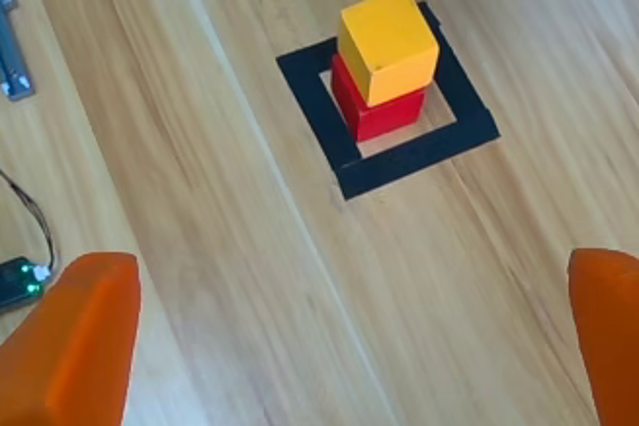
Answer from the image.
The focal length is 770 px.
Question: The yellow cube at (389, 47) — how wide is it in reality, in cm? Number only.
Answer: 4.6

